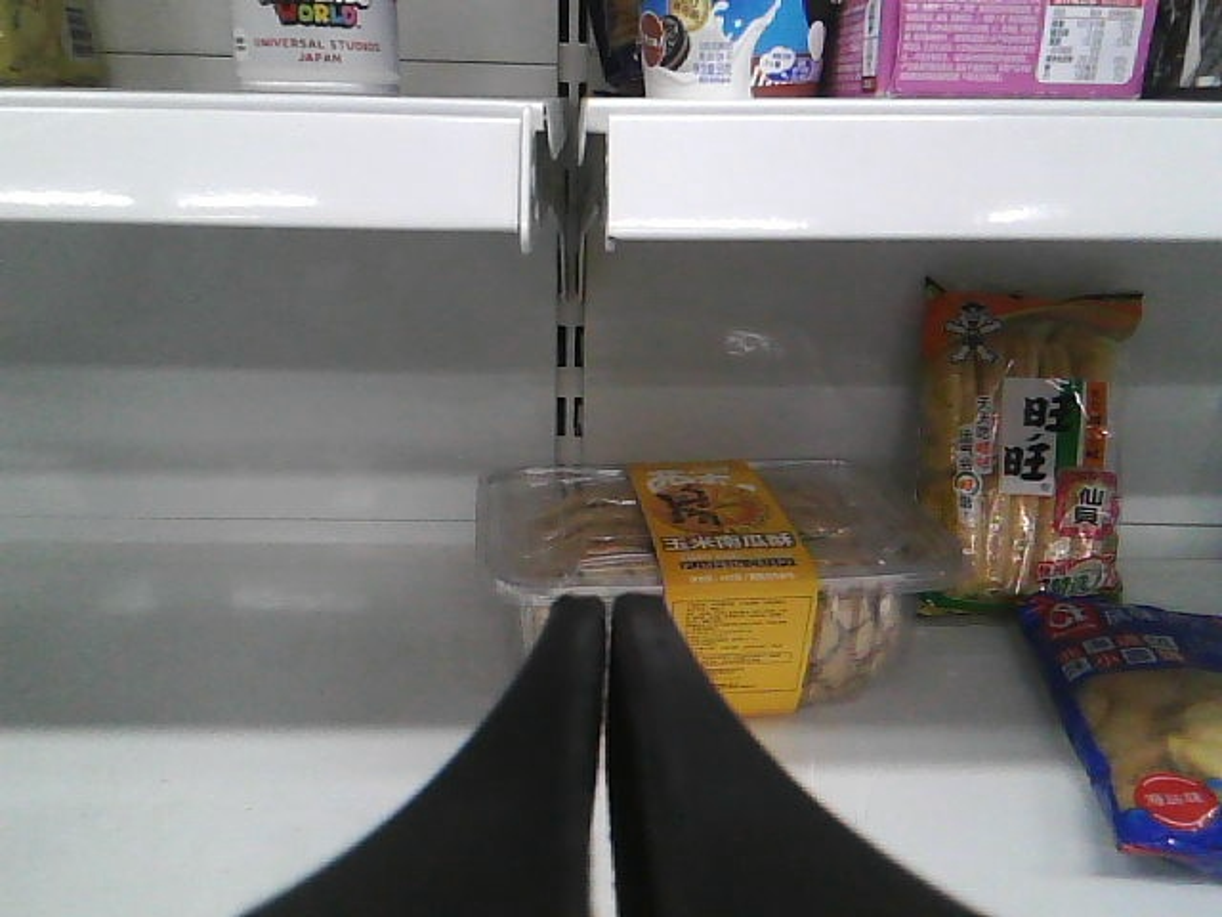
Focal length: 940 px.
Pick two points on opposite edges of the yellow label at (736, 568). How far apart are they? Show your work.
Real size ≈ 14.7 cm
Endpoints: (706, 463), (778, 712)
Size in pixels = √((778 − 706)² + (712 − 463)²) = 259 px
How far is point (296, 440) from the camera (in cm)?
63.8
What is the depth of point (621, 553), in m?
0.459
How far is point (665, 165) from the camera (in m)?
0.216
